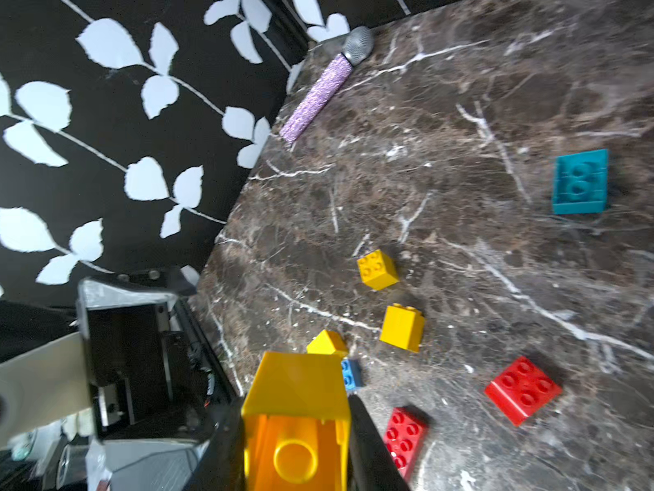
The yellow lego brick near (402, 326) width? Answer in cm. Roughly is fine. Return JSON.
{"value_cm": 4}
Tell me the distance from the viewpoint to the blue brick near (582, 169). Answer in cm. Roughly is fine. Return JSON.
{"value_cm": 25}
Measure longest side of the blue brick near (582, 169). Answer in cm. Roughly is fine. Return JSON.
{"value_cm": 5}
